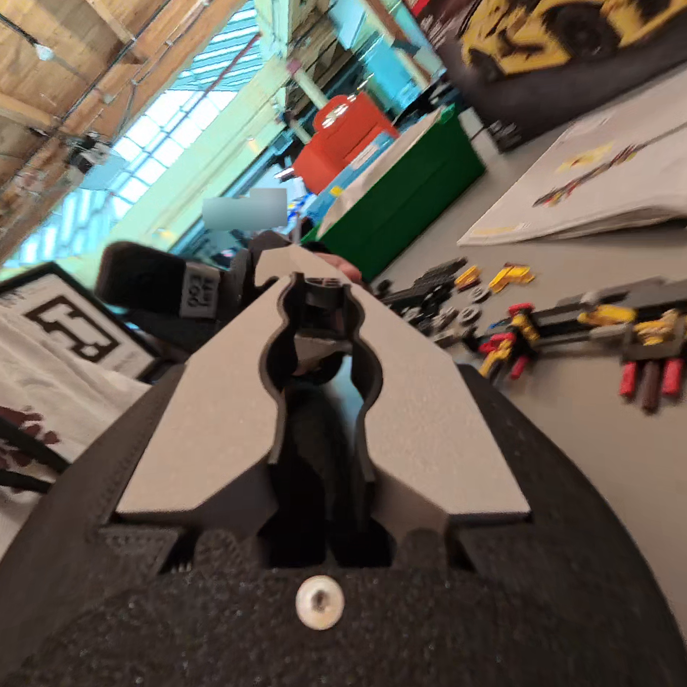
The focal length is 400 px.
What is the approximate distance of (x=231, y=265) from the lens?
0.291m

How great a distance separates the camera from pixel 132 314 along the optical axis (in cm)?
122.1

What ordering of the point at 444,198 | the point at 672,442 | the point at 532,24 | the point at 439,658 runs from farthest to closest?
1. the point at 444,198
2. the point at 532,24
3. the point at 672,442
4. the point at 439,658

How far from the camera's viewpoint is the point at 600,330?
20.8 centimetres

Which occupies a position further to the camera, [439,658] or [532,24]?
[532,24]

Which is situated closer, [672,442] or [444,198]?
[672,442]

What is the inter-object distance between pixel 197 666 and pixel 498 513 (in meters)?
0.047

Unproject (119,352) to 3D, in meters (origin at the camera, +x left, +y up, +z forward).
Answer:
(0.462, -0.015, 0.800)

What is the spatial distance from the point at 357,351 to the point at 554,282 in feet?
0.762

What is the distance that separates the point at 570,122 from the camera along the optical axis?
1.561 feet

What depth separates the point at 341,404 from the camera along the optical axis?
37.9 cm

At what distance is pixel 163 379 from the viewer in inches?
3.51

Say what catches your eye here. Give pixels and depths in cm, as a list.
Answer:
- grey table (649, 521): 14.7 cm

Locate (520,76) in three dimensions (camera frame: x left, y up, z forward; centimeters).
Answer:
(-21.1, 32.4, 47.6)

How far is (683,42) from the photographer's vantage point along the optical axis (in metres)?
0.363

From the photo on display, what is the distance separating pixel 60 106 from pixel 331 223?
551.4 cm

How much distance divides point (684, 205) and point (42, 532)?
0.968 ft

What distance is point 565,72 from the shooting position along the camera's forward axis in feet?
1.452
